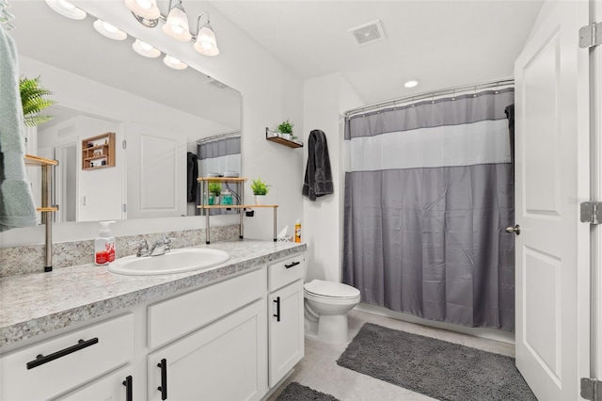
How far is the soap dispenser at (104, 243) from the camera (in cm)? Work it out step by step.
Endpoints: (104, 221), (105, 264)
Physical size ≈ 18.7 cm
Size in the image = √((105 - 104)² + (264 - 221)²) = 43 px
Focal length ≈ 270 px
Distance from the camera = focal length · physical size / size in the image = 270 · 18.7 / 43 = 117.4 cm
